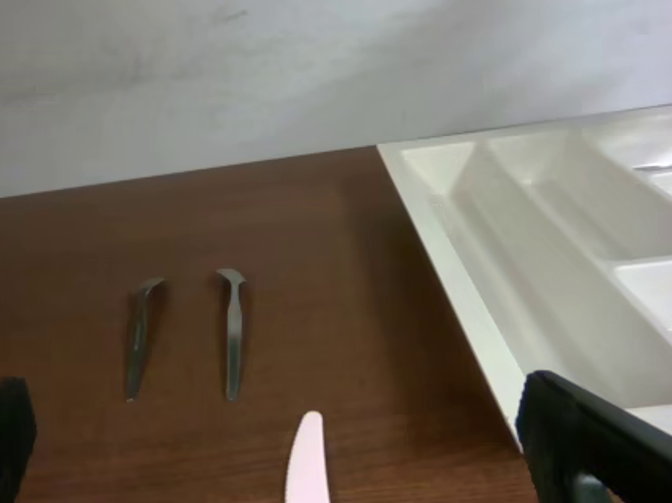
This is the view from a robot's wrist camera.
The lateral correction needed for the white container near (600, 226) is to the right.
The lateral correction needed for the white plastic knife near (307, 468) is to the right.
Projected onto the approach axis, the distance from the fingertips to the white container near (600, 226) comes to 29.4 centimeters.
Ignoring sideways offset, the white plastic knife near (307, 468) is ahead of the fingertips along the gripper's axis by 11.2 centimeters.
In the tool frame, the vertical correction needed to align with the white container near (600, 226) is 11.2 centimeters down.
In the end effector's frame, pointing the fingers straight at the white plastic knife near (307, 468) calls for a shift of 1.5 centimeters to the right and 16.2 centimeters down.
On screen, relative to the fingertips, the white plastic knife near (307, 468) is lower.
